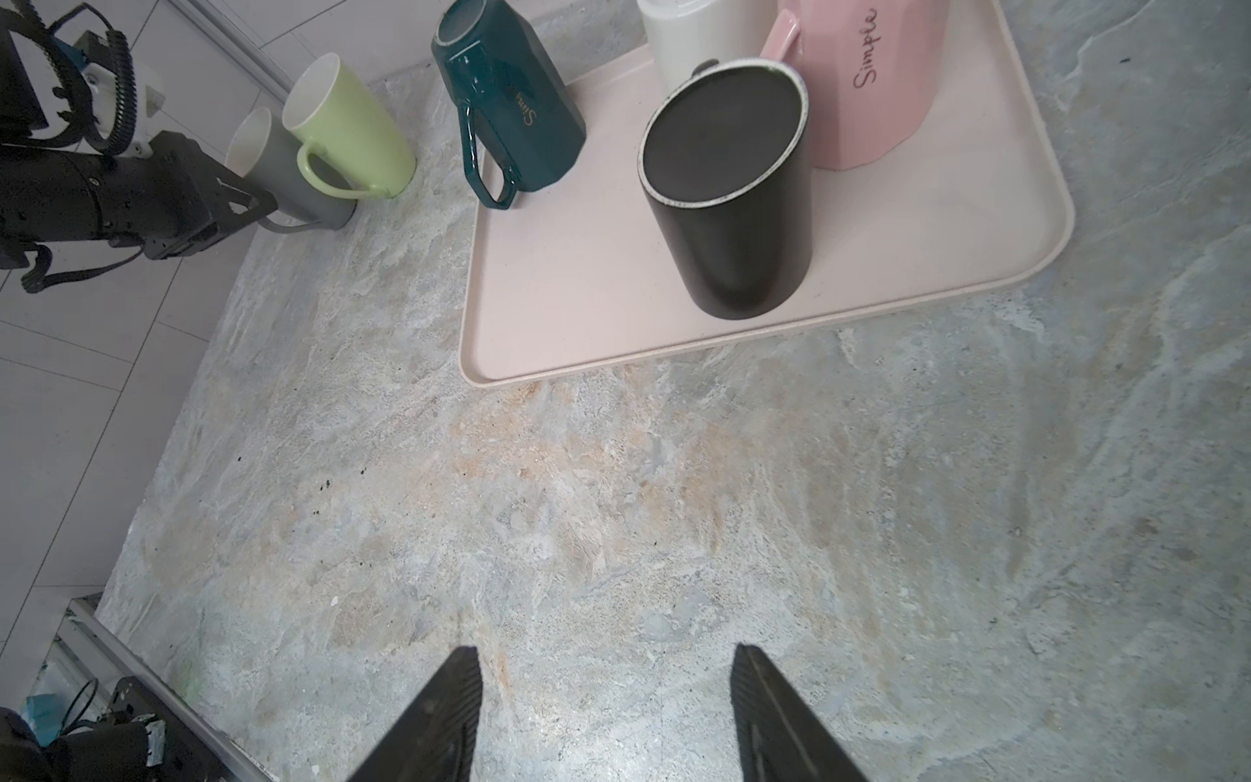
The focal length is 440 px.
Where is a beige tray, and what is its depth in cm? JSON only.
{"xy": [945, 221], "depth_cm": 25.1}
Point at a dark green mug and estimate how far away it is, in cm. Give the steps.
Position in the image: (505, 88)
Endpoints: (458, 116), (552, 65)
Size in the image = sqrt((552 - 458)^2 + (116 - 65)^2) = 107 px
True size: about 8.5 cm
Depth = focal length * true size / size in the image = 440 * 8.5 / 107 = 35.0 cm
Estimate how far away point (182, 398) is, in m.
0.658
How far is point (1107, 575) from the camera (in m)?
0.187
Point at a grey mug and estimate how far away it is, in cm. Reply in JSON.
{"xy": [262, 150], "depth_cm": 45.6}
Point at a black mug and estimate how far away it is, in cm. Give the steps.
Position in the image: (723, 150)
Endpoints: (645, 191), (810, 186)
Size in the image = sqrt((810 - 645)^2 + (191 - 186)^2) = 165 px
True size: about 8.0 cm
Depth = focal length * true size / size in the image = 440 * 8.0 / 165 = 21.3 cm
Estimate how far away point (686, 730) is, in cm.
23.7
